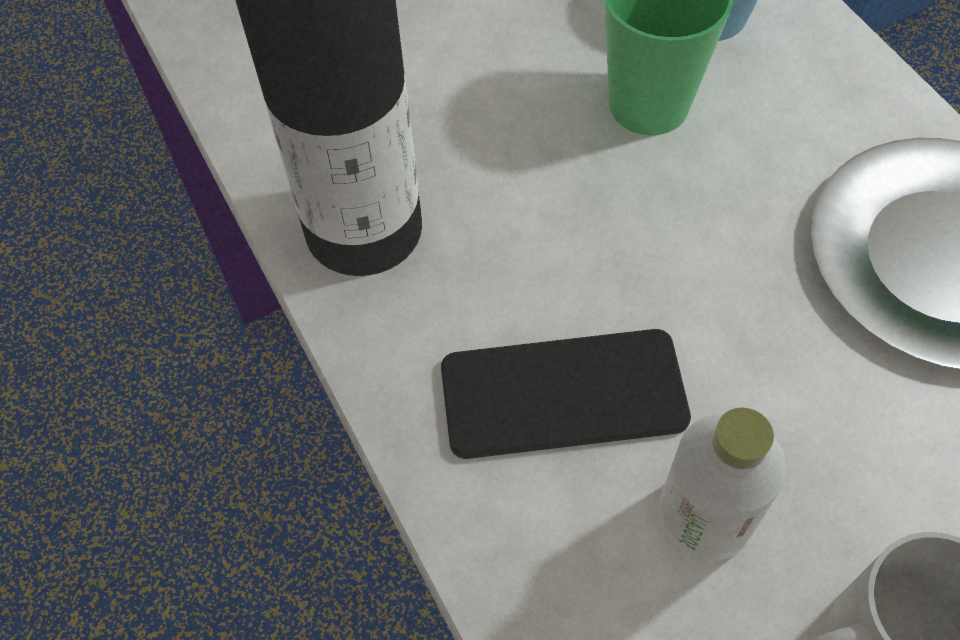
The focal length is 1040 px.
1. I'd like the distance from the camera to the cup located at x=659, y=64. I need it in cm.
73.5 centimeters
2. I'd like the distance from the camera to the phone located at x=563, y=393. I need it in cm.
69.5 centimeters
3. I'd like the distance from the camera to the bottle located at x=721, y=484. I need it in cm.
56.3 centimeters
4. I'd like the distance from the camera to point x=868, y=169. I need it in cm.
77.9 centimeters
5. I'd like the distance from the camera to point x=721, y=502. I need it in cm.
56.7 centimeters
